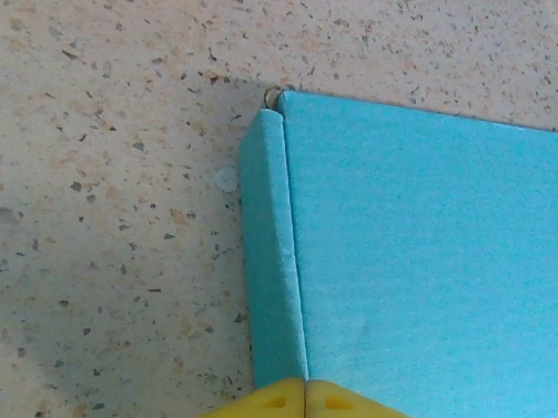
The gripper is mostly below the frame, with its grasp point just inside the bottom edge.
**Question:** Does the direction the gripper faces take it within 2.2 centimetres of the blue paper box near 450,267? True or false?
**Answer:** False

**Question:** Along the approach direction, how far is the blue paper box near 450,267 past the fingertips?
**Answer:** Around 4.7 centimetres forward.

